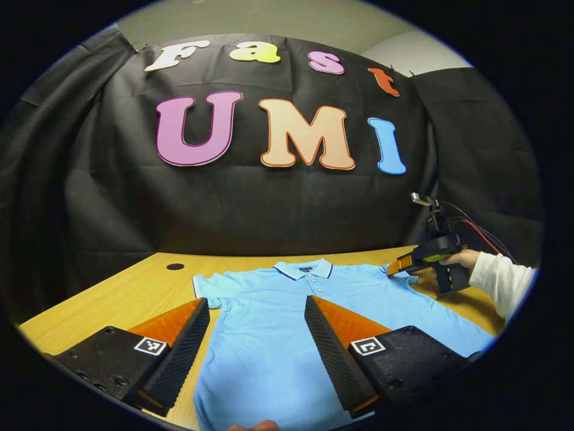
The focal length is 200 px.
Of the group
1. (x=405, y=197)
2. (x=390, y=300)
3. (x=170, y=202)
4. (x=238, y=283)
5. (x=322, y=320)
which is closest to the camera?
(x=322, y=320)

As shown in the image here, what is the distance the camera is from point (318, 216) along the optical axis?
2.165 feet

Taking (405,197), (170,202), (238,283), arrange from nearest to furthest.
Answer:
(238,283), (170,202), (405,197)

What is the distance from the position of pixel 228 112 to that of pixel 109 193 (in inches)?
21.90

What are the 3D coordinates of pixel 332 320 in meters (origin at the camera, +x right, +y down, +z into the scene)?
(0.032, 0.076, 0.105)

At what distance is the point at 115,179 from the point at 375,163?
38.92 inches

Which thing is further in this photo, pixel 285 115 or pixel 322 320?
pixel 285 115

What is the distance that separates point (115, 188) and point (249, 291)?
25.09 inches

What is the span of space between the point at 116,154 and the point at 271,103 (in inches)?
24.45

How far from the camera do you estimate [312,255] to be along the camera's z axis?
687mm

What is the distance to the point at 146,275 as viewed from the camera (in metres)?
0.389

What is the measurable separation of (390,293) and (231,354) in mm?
344

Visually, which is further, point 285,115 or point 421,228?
point 421,228

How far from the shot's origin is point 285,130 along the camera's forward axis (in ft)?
1.974

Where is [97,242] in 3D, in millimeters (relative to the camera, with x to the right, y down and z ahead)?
(-757, 123, 477)

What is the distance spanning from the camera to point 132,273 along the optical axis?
0.377 meters

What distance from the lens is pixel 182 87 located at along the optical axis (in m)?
0.499

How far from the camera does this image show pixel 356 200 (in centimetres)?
67.4

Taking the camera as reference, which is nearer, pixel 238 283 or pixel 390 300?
pixel 390 300

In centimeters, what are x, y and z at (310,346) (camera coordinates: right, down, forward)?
(4.0, 20.0, 20.1)

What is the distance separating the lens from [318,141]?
2.040 ft

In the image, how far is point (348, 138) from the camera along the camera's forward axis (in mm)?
644

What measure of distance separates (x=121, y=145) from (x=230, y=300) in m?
0.719
